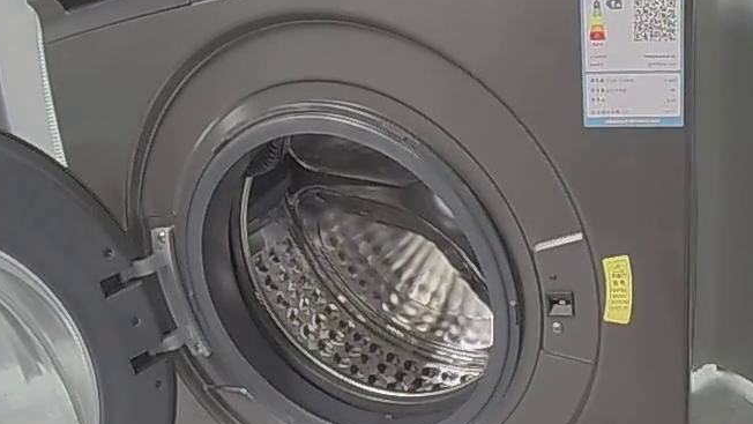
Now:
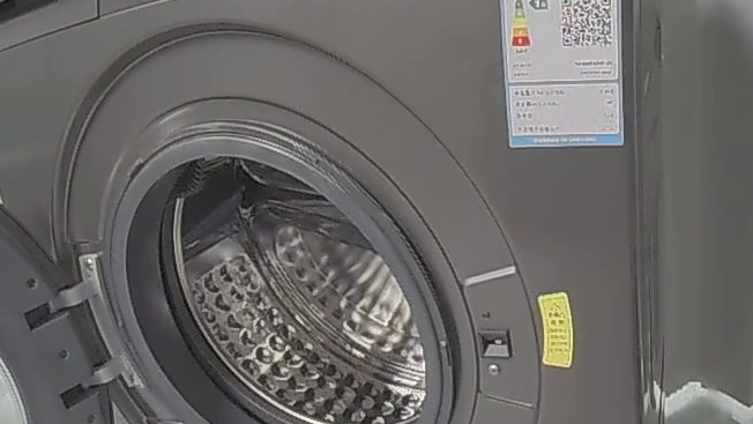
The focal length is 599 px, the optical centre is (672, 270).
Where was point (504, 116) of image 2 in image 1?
[579, 100]
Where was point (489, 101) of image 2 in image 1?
[565, 86]
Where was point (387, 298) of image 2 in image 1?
[424, 281]
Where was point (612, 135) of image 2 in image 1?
[674, 119]
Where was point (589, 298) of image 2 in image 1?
[648, 261]
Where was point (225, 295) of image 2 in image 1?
[274, 274]
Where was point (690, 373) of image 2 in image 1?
[708, 353]
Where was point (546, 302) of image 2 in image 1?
[610, 264]
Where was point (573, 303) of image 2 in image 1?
[634, 265]
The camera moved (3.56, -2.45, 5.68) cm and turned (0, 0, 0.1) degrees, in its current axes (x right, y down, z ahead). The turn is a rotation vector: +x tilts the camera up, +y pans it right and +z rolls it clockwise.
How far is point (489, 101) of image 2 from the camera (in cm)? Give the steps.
In image 1: (565, 86)
Lens distortion: too large to triangulate
Depth: about 33.1 cm
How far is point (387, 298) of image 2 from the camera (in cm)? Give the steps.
In image 1: (424, 281)
Lens distortion: too large to triangulate
Depth: about 69.5 cm
